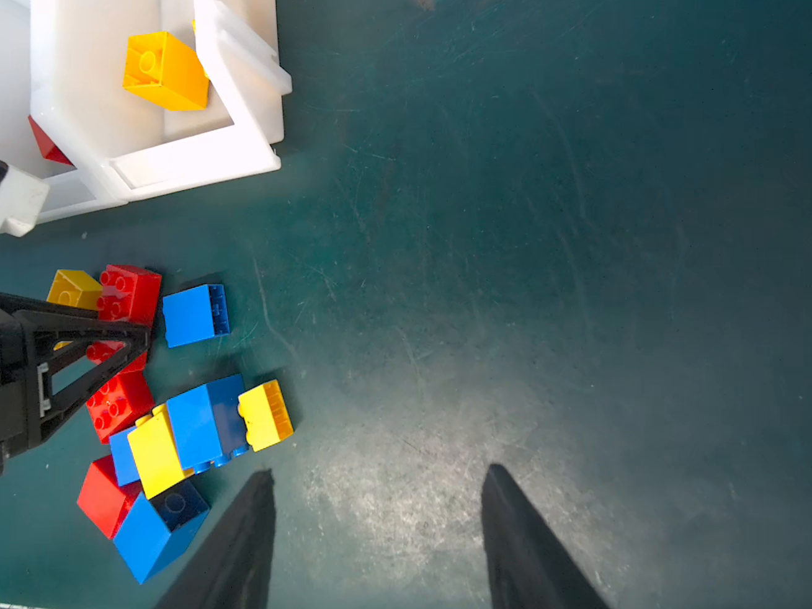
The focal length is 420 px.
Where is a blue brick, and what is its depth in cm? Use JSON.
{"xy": [195, 309], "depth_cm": 27.0}
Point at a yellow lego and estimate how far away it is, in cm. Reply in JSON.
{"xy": [261, 404], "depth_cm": 24.6}
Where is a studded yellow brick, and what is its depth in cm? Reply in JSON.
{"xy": [153, 446], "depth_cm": 25.2}
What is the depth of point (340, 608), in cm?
23.4
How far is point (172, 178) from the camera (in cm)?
25.8
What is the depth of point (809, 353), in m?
0.17
